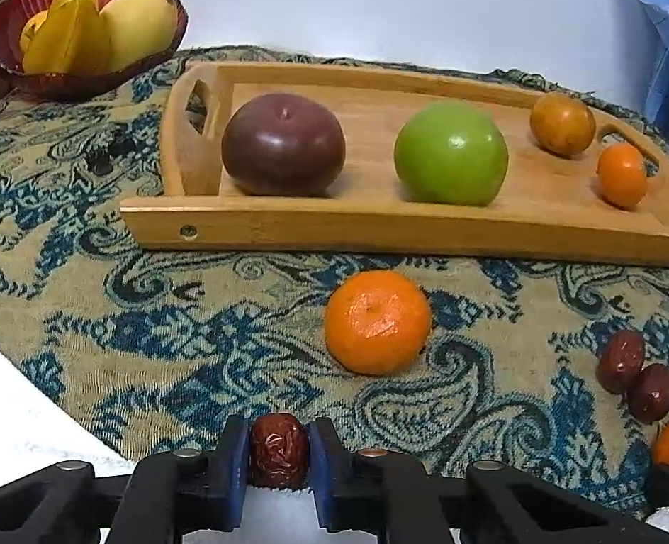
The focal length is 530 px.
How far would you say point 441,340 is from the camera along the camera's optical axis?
8.91 inches

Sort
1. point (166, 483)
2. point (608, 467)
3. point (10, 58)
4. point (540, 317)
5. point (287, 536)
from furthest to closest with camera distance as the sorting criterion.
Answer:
point (10, 58) → point (540, 317) → point (608, 467) → point (287, 536) → point (166, 483)

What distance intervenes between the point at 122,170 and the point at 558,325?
0.265 metres

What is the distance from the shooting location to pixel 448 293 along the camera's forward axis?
0.821 feet

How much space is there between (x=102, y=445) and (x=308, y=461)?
8.1 cm

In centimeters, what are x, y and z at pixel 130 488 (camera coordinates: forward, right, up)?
(8.2, -3.5, -3.8)

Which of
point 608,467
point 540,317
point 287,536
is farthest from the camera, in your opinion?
point 540,317

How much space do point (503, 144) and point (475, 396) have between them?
13.2 cm

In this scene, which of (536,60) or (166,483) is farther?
(536,60)

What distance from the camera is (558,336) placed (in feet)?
0.773

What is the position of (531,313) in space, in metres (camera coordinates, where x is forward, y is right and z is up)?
(0.245, 0.096, -0.019)

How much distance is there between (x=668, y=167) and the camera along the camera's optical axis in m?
0.344

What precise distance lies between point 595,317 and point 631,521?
0.655ft

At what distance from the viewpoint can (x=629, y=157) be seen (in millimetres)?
313

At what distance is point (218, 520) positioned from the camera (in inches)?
3.62

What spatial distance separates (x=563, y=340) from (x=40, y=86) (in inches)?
18.55

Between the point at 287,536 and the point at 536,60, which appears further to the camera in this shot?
the point at 536,60

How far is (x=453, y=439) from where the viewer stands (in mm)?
190

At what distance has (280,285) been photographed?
0.238 meters

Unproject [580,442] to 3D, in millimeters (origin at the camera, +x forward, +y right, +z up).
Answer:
(194, 103, -68)

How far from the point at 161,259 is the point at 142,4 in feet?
1.073

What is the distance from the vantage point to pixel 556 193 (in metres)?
0.333
